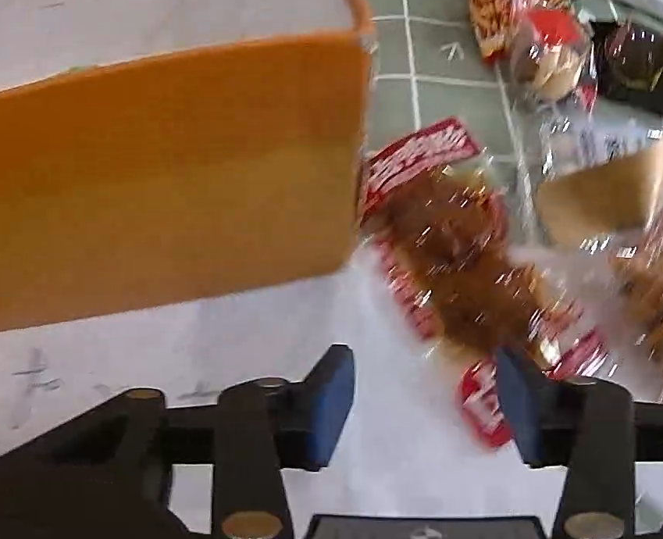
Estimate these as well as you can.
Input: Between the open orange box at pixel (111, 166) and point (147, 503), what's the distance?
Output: 103mm
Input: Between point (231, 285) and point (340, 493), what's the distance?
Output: 86mm
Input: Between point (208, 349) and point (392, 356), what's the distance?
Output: 69mm
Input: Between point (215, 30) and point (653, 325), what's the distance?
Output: 258mm
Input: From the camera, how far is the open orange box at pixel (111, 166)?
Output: 146mm
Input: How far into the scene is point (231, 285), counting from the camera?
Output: 219mm
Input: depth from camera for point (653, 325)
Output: 203mm
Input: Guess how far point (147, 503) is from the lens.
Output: 67mm
